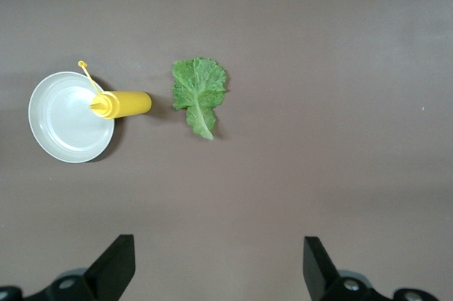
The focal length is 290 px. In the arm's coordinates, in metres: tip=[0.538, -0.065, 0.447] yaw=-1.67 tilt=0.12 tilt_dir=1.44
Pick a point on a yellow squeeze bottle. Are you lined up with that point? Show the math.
Yellow squeeze bottle: at (110, 105)
Where the gripper would land: (259, 142)
Error right in the picture ≈ -0.238 m
Error up in the picture ≈ 0.082 m
Picture right, in the arm's axes = (cos(yaw), sin(yaw)) = (cos(-1.67), sin(-1.67)) = (-0.099, -0.995)
Picture up, in the arm's axes = (-sin(yaw), cos(yaw)) = (0.995, -0.099)
Move = error right × picture right + error up × picture up = -0.238 × (-0.099, -0.995) + 0.082 × (0.995, -0.099) = (0.105, 0.229) m
New position = tip + move = (0.538, -0.065) + (0.105, 0.229) = (0.643, 0.164) m
Length of the move = √(0.105² + 0.229²) = 0.252 m
Lined up (within 0.02 m)? 0.252 ≥ 0.02, so no
